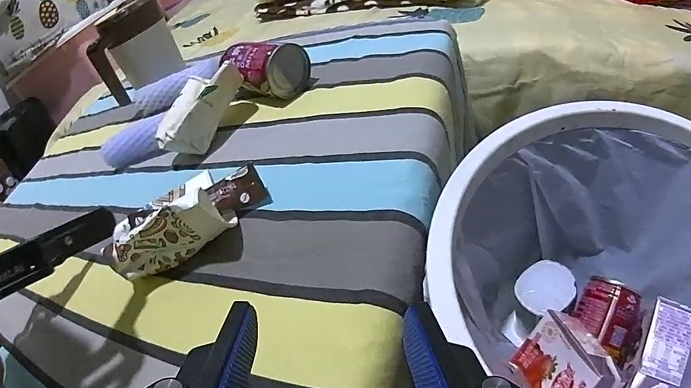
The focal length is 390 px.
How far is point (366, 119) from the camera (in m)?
0.285
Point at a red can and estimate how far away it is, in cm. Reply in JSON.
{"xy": [277, 69], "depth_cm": 32.4}
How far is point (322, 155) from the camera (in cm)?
27.1
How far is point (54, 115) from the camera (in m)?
1.133
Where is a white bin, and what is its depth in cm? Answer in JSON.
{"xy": [632, 194], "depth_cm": 22.5}
